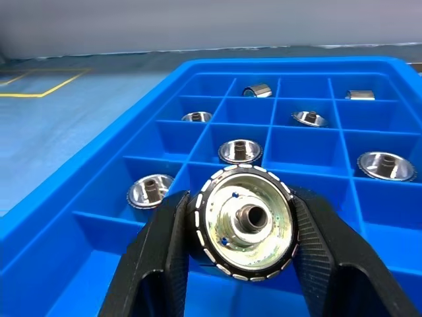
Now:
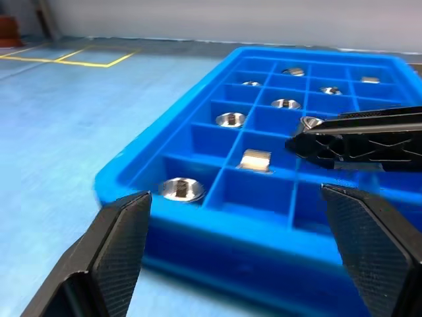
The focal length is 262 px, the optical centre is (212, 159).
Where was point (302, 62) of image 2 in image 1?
[270, 75]
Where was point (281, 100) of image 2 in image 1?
[234, 143]
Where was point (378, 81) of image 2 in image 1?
[372, 97]
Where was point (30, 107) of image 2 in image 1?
out of view
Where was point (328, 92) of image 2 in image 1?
[303, 120]
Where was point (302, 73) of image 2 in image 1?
[269, 92]
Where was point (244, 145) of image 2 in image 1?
hidden
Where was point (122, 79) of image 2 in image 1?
[53, 113]
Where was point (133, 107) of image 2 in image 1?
[50, 158]
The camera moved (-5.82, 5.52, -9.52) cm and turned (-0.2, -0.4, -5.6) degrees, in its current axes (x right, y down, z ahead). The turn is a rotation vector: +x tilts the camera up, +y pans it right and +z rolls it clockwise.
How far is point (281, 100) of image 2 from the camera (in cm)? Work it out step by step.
Same point in image 1: (234, 143)
Lens distortion: small
With the camera's turn undone = (234, 143) rotated by (0.2, 0.4, 5.6) degrees = (237, 144)
Disparity in x = 237 − 281 = -44 px
Pixels from centre = 237 − 212 = 25 px
Depth = (focal length × move right − pixels from centre × move ahead) ÷ disparity = (262 × (-5.82) − 25 × (-9.52)) ÷ (-44) = (-1524.84 − (-238)) ÷ (-44) = -1286.84 ÷ (-44) = 29.2 cm
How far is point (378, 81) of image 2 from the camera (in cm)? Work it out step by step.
Same point in image 1: (372, 97)
Lens distortion: small
With the camera's turn undone = (372, 97) rotated by (0.2, 0.4, 5.6) degrees = (380, 112)
Disparity in y = 112 − 81 = 31 px
Pixels from centre = 112 − 159 = -47 px
Depth = (focal length × move down − pixels from centre × move ahead) ÷ disparity = (262 × 5.52 − (-47) × (-9.52)) ÷ 31 = (1446.24 − 447.44) ÷ 31 = 998.8 ÷ 31 = 32.2 cm
